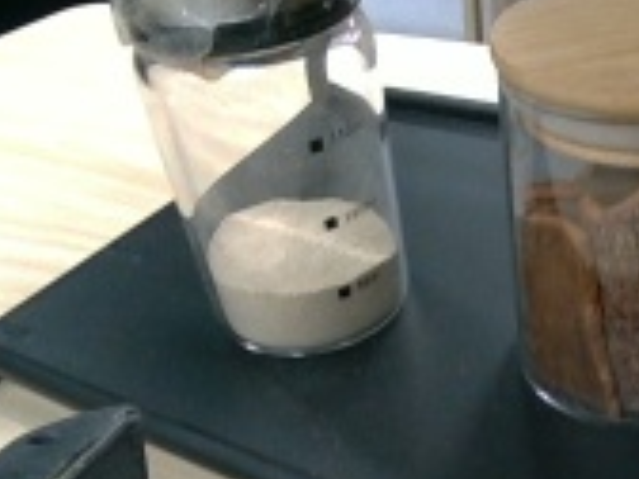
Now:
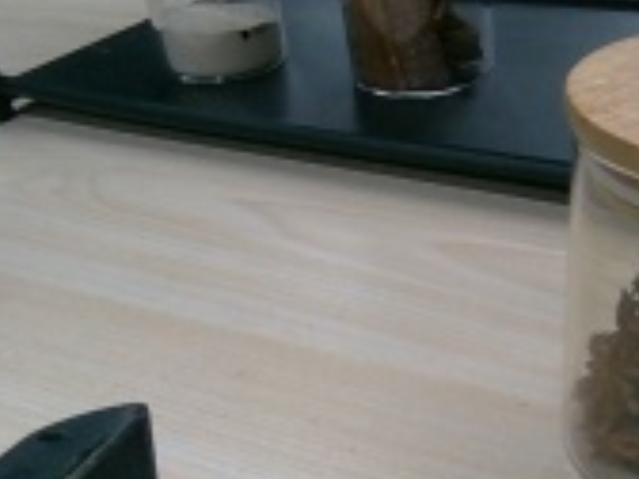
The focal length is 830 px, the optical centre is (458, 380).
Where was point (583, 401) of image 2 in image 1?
out of view
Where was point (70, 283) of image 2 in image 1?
out of view
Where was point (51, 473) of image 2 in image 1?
on the gripper
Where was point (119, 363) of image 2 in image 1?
out of view
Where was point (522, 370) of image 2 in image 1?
out of view
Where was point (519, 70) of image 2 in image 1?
out of view
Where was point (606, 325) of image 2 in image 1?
out of view
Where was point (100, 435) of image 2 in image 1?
on the gripper
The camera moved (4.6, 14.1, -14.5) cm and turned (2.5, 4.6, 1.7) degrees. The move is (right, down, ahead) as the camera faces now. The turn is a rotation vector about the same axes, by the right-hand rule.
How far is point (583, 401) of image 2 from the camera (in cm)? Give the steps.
Match in image 1: out of view, so can't triangulate
Depth by eye: about 18.1 cm
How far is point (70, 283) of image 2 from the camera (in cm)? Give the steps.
Match in image 1: out of view, so can't triangulate
Depth by eye: about 27.0 cm
